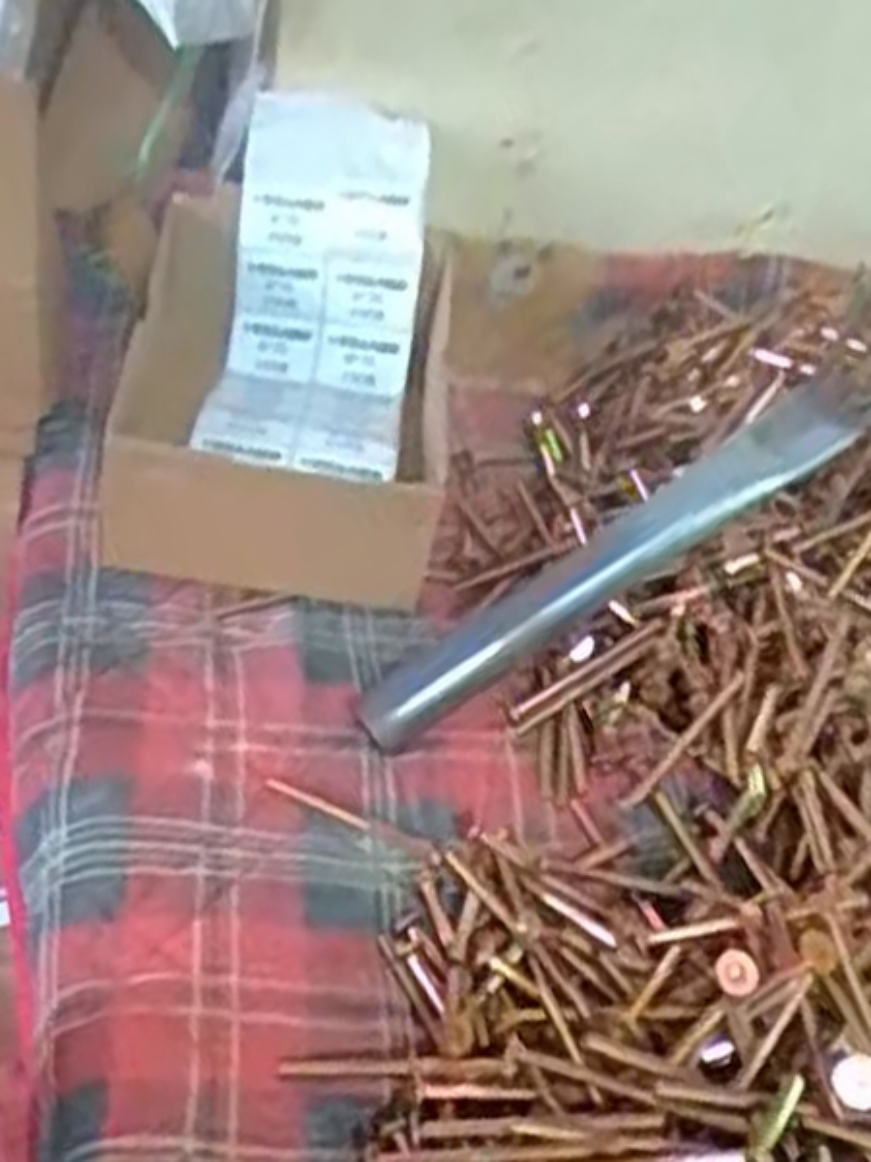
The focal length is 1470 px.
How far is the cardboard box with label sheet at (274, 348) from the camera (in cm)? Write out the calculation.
Edge pixels: (274, 92), (277, 594)
Physical size ≈ 22.5 cm
Size in the image = √((277 - 274)² + (594 - 92)²) = 502 px
Depth = focal length × physical size / size in the image = 1470 × 22.5 / 502 = 65.9 cm
